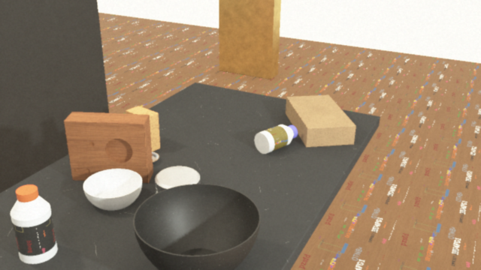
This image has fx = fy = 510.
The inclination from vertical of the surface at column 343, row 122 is 89 deg.
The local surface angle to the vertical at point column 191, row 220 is 34 deg.
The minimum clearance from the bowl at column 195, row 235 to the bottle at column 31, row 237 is 14 cm.
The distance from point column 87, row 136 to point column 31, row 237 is 26 cm.
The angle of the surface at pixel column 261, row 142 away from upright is 0 deg.
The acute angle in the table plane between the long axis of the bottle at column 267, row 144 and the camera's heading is 49 deg.
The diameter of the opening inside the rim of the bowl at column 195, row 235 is 18 cm.
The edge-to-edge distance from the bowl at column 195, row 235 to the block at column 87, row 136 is 18 cm.
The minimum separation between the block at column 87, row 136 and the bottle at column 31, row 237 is 20 cm.
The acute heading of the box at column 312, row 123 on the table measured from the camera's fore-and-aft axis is 9 deg.
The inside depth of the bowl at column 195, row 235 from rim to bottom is 9 cm.
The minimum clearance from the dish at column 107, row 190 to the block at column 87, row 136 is 1 cm.
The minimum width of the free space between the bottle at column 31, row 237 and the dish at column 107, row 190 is 10 cm.
